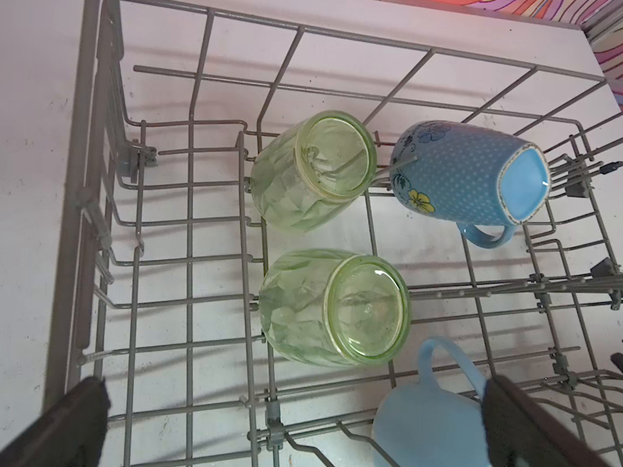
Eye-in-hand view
Suppose the picture is rotated 270 degrees clockwise. Is the patterned blue mug at (469, 174) then in the bottom or top half? Top
Which direction, right or left, would the patterned blue mug at (469, 174) travel in this view if relocated farther from the gripper on the same side? Right
Were the photo reflected across its horizontal midline, where would the plain light-blue mug at (430, 433) end up, right or left? Right
If you rotated this photo by 180 degrees, would the plain light-blue mug at (430, 433) be the lower of the two, compared with the patterned blue mug at (469, 174)? No
Would shifting the gripper to the right, as the camera sees it, shrink its sideways misalignment with the plain light-blue mug at (430, 433)? Yes
